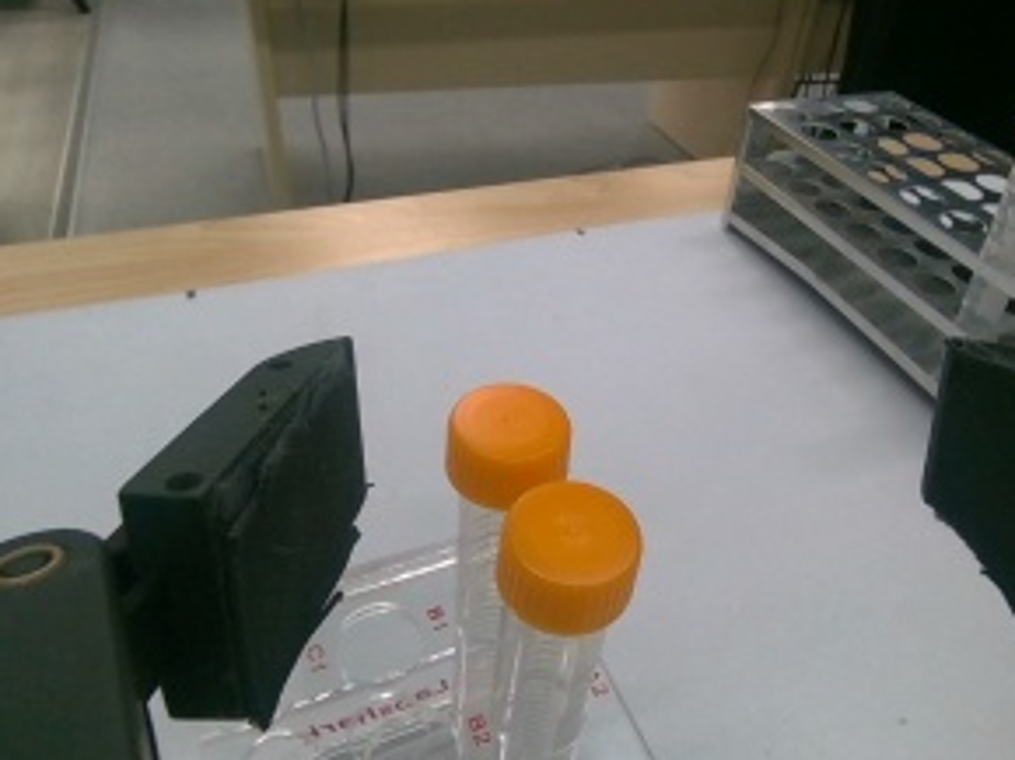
| the orange cap at pixel x=568, y=537 width estimate | 0.7 inches. |
